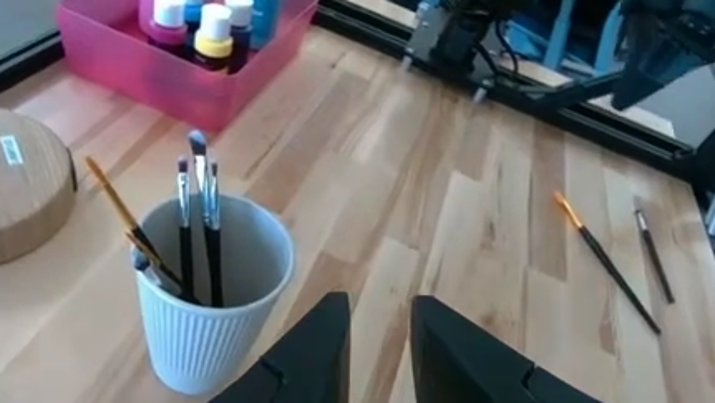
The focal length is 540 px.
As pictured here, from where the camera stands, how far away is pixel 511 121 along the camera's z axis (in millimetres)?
719

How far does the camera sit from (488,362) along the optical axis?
0.074 meters

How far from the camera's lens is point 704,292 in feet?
1.862

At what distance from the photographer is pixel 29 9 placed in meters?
0.264

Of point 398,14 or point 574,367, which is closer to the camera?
point 574,367

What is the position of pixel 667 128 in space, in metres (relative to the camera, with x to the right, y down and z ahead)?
(0.460, -0.107, 0.823)

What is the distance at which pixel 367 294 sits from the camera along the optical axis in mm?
426

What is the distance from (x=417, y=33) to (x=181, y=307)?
0.592 metres

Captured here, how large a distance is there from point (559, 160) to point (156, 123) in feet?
1.566

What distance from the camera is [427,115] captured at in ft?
2.189

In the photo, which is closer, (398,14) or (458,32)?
(458,32)

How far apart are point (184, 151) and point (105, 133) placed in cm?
7.1

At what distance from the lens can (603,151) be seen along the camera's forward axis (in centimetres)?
73.6

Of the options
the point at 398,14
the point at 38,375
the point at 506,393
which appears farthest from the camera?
the point at 398,14

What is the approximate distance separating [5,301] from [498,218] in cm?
43.4

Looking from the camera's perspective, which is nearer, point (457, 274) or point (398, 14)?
point (457, 274)

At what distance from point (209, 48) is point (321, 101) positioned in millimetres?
160

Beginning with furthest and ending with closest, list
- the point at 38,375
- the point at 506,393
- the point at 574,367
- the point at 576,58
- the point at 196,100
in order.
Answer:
the point at 576,58 > the point at 196,100 > the point at 574,367 > the point at 38,375 > the point at 506,393

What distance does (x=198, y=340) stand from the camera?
0.872ft

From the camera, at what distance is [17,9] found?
0.257 metres

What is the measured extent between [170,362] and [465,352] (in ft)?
0.843

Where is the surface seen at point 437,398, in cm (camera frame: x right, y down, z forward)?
(1.3, 3.1, 8.4)

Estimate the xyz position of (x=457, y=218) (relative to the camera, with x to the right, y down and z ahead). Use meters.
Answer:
(0.097, 0.017, 0.533)
